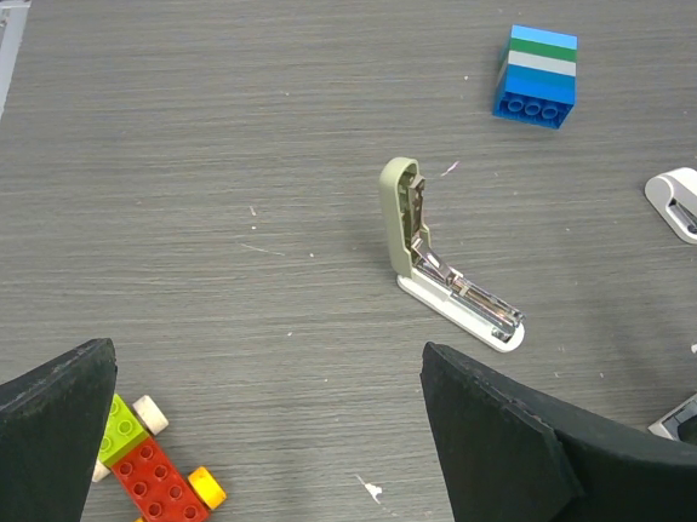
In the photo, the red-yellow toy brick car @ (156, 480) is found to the left of the gripper.
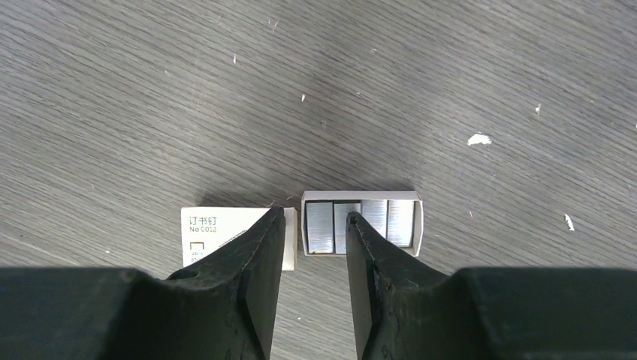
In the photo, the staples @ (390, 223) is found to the right of the gripper.
